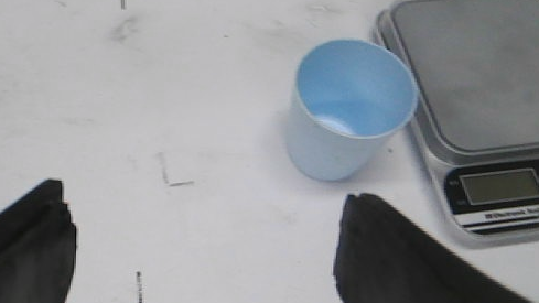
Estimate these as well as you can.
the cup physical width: 4in
